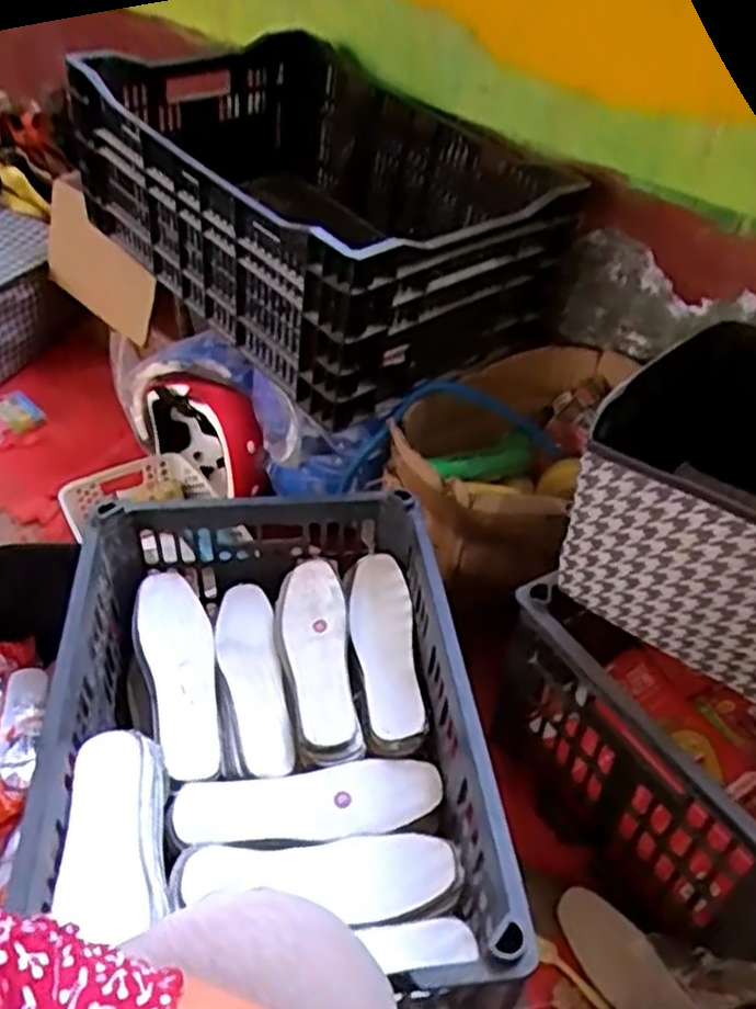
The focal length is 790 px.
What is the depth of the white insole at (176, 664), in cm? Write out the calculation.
Edges: (165, 572), (191, 782)
Real span ≈ 21.0 cm
Span in the image = √((191 − 165)² + (782 − 572)²) = 212 px
Distance = focal length × real span / span in the image = 790 × 21.0 / 212 = 78.3 cm
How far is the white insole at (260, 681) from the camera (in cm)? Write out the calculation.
Edges: (240, 583), (262, 779)
Real span ≈ 20.0 cm
Span in the image = √((262 − 240)² + (779 − 583)²) = 197 px
Distance = focal length × real span / span in the image = 790 × 20.0 / 197 = 80.2 cm
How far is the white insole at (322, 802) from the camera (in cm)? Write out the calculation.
Edges: (169, 824), (443, 788)
Real span ≈ 24.5 cm
Span in the image = √((443 − 169)² + (824 − 788)²) = 276 px
Distance = focal length × real span / span in the image = 790 × 24.5 / 276 = 70.1 cm
